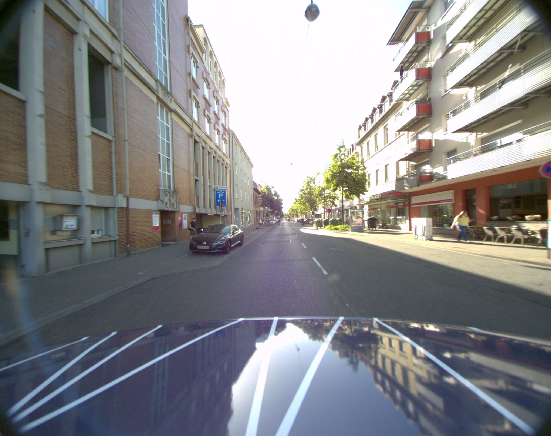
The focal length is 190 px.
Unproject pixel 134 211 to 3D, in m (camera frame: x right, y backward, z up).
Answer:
(-6.53, -8.88, 0.38)

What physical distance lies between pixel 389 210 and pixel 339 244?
1337 cm

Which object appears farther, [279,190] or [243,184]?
[279,190]

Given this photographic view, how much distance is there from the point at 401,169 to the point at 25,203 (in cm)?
2528

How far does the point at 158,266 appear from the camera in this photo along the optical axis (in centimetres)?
751

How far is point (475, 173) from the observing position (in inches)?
420

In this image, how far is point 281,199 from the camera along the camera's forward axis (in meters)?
71.5

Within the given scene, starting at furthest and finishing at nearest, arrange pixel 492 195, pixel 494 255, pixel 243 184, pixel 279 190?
pixel 279 190
pixel 243 184
pixel 492 195
pixel 494 255

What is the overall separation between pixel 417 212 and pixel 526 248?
877 cm

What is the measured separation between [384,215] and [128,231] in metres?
28.9

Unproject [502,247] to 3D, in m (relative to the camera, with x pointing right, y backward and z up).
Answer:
(11.39, -9.75, -1.36)

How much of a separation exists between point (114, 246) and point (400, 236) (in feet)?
63.6

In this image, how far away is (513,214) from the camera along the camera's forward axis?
10665 millimetres

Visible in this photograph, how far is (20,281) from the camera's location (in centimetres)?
531

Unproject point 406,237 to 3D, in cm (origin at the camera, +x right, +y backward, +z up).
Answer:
(1034, -1543, -142)

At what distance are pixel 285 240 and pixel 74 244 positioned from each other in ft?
41.1

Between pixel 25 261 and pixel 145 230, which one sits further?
pixel 145 230

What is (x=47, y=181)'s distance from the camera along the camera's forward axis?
229 inches

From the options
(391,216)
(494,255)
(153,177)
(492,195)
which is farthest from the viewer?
(391,216)

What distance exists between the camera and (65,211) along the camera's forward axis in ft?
20.9

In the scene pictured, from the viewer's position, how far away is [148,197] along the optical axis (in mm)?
9761

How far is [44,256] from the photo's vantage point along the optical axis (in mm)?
5683
